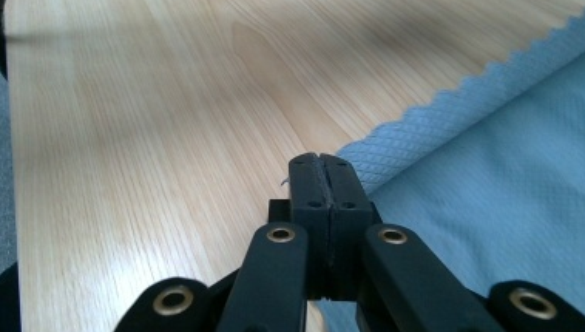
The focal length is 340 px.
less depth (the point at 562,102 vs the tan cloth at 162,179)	tan cloth not found
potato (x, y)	can't see any potato
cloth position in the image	519,178
